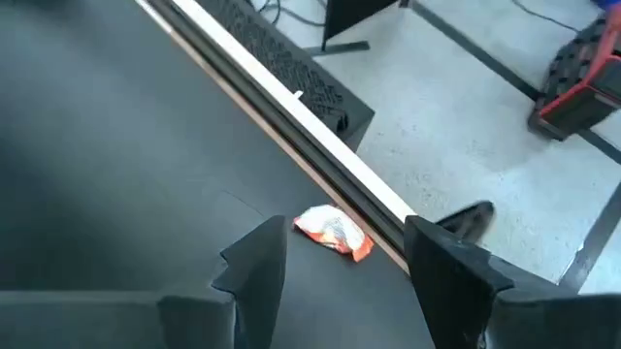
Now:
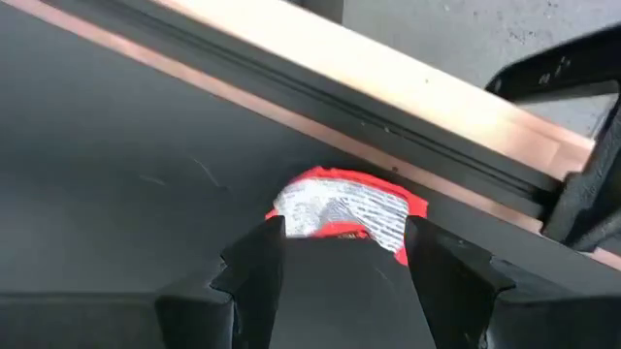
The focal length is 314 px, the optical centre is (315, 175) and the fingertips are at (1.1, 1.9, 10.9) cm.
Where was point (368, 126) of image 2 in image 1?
[354, 194]
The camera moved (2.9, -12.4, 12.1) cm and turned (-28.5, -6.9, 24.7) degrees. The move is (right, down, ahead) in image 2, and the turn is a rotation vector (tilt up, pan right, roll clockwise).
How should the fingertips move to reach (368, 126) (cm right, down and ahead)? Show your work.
In image 1: (354, 194)
Lens distortion: small
Without the rotation = (354, 194) rotated by (28.5, 6.9, -24.7) degrees = (368, 1)
Disparity in y = 1 - 126 = -125 px
Pixels from centre = 1 - 175 = -174 px
Depth = (focal length * move down - pixels from centre * move ahead) / disparity = (314 * (-12.4) - (-174) * 12.1) / (-125) = (-3893.6 - (-2105.4)) / (-125) = -1788.2 / (-125) = 14.3 cm
Right of the camera = (x - centre x) * depth / focal length = (368 - 315) * 14.3 / 314 = 2.4 cm
Down from the camera = (y - centre y) * depth / focal length = (126 - 175) * 14.3 / 314 = -2.2 cm
From the fingertips = (right, down, depth) - fingertips = (2.4, -2.2, 14.3) - (1.1, 1.9, 10.9) = (1.3, -4.1, 3.4) cm
Would the fingertips close on that exact spot? no
